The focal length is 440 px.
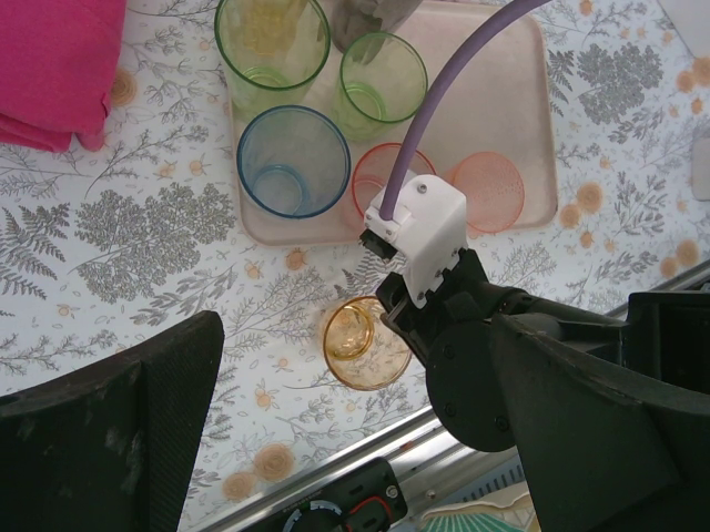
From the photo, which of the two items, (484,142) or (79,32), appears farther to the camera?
(484,142)

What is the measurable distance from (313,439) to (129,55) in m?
0.43

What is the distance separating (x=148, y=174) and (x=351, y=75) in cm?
22.6

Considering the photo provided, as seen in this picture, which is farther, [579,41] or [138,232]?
[579,41]

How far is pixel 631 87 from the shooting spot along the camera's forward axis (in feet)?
1.91

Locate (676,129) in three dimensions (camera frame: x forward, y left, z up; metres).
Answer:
(0.600, -0.454, 0.193)

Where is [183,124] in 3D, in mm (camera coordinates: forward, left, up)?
(430, 166, 142)

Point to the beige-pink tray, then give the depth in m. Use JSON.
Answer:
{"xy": [500, 99], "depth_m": 0.523}

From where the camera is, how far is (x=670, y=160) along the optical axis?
1.957 ft

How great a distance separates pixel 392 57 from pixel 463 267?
0.767 feet

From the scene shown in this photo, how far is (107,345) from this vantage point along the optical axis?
408 mm

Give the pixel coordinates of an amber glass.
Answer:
(364, 340)

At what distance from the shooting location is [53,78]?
339mm

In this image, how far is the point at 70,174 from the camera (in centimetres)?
40.3

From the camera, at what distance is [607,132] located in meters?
0.57

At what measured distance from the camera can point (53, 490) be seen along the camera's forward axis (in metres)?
0.07

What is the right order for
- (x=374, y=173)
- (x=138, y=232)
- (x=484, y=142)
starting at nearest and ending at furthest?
(x=138, y=232), (x=374, y=173), (x=484, y=142)

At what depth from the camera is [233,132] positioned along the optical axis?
17.07 inches

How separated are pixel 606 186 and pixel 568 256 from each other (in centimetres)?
11.1
